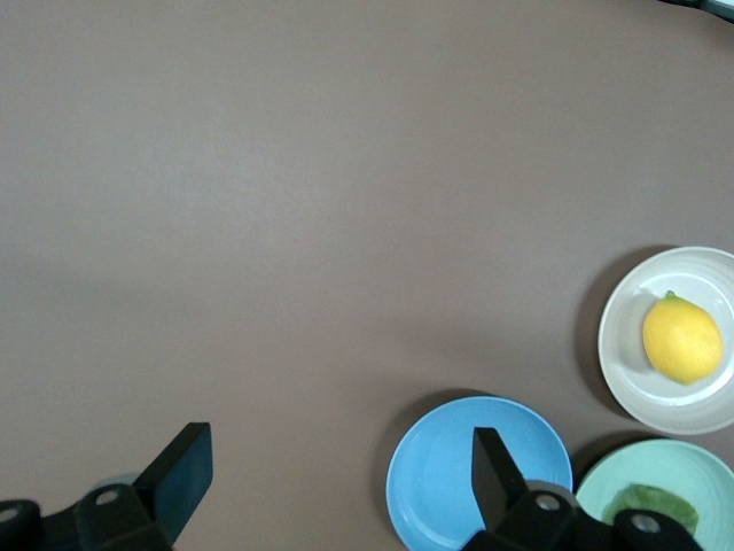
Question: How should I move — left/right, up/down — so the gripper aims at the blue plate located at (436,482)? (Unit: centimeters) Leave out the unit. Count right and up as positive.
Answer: (8.1, -18.5)

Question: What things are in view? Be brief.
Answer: Three dishes, a lemon, a green leafy item, black gripper fingers

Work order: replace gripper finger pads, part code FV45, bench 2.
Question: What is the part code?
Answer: FV45

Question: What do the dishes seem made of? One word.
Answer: Plastic

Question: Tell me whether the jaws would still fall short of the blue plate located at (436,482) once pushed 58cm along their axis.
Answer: no

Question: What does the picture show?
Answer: A robot gripper's black fingers reach over a grey-brown surface holding three round dishes, with a yellow lemon in one and a green leaf-like item in another.

